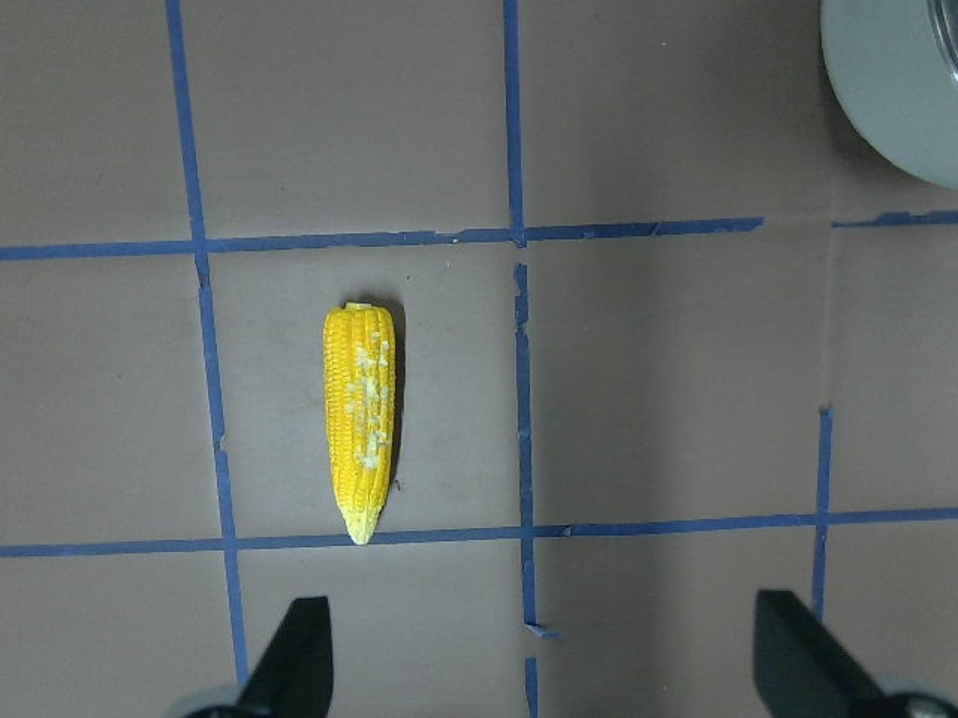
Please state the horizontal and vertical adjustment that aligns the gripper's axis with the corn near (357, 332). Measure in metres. It's 0.103 m to the left and 0.041 m up in the gripper's frame.
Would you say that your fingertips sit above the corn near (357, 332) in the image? No.
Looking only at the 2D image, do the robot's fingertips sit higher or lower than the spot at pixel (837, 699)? The robot's fingertips are higher in the 2D image.
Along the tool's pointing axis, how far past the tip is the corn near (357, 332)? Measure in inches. Close to 12.9 in.
